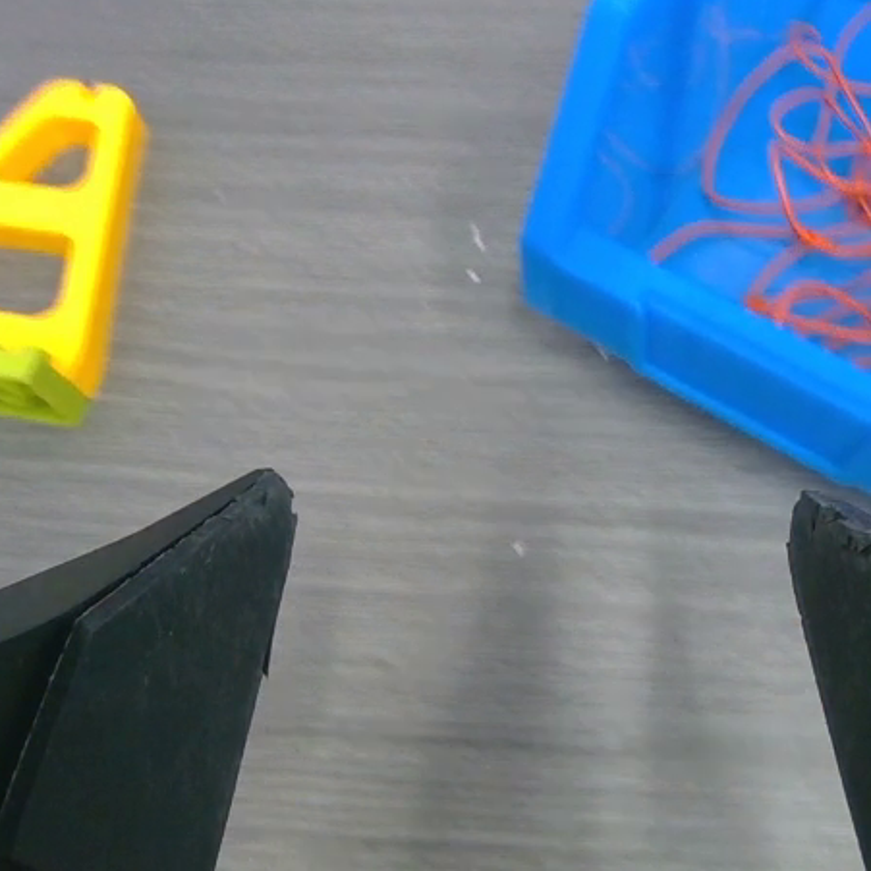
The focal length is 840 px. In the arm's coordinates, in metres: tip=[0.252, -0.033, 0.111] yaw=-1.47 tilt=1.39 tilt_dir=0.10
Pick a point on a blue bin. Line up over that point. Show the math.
Blue bin: at (698, 6)
Going straight down, the gripper lands at: (549, 650)
Gap right in the image ≈ 0.044 m
Gap up in the image ≈ 0.155 m
Image right, in the arm's axes = (cos(yaw), sin(yaw)) = (cos(-1.47), sin(-1.47)) = (0.101, -0.995)
Image up, in the arm's axes = (-sin(yaw), cos(yaw)) = (0.995, 0.101)
Move = gap right · image right + gap up · image up = 0.044 · (0.101, -0.995) + 0.155 · (0.995, 0.101) = (0.159, -0.028) m
Target = tip + move = (0.252, -0.033) + (0.159, -0.028) = (0.411, -0.061) m
Length of the move = √(0.159² + (-0.028)²) = 0.161 m
Already lined up (within 0.02 m)? 0.161 ≥ 0.02, so no
